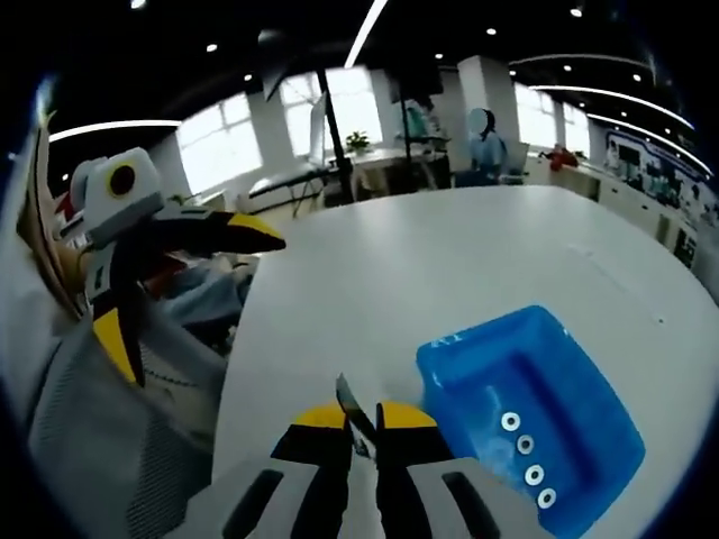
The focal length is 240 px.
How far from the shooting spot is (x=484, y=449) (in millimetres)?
125

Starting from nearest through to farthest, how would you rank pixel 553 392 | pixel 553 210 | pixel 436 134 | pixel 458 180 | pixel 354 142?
pixel 553 392
pixel 553 210
pixel 436 134
pixel 458 180
pixel 354 142

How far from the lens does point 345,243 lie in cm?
44.0

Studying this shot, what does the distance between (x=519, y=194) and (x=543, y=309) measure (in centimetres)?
64.3

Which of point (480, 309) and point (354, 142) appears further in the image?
point (354, 142)

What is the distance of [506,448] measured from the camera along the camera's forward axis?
0.392ft

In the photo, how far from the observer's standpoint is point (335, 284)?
33.1 centimetres

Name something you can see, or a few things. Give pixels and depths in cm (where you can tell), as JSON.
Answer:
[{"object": "container", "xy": [483, 338], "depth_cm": 16.2}, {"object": "tweezers", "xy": [351, 408]}]

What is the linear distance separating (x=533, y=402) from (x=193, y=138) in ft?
16.895

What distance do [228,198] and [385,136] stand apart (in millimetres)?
3020

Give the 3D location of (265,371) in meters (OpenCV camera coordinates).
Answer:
(-0.100, 0.086, 0.220)

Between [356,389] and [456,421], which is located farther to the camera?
[356,389]

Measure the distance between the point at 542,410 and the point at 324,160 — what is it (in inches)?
28.25

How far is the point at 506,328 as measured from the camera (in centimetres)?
16.4

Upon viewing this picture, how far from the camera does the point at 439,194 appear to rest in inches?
24.98

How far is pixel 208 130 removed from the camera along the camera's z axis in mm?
2939

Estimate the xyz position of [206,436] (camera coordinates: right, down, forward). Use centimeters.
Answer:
(-15.3, 14.5, 16.0)

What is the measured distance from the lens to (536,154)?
2.099m
